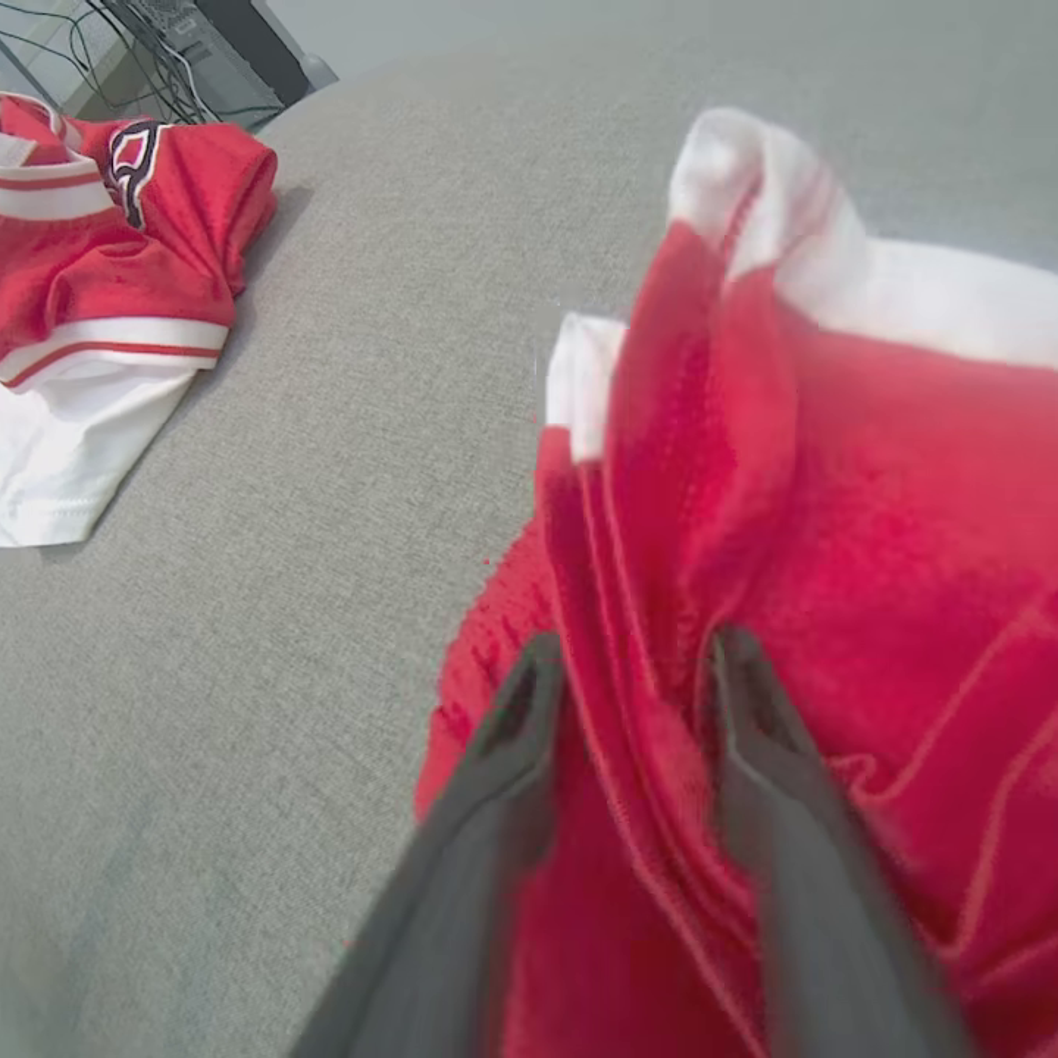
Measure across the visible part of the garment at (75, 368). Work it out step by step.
Real size ≈ 17.4 cm
Edge pixels: (51, 542), (111, 122)
Size in pixels = √((111 - 51)² + (542 - 122)²) = 424 px
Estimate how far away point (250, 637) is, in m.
0.211
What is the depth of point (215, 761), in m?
0.200
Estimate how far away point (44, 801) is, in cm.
24.1
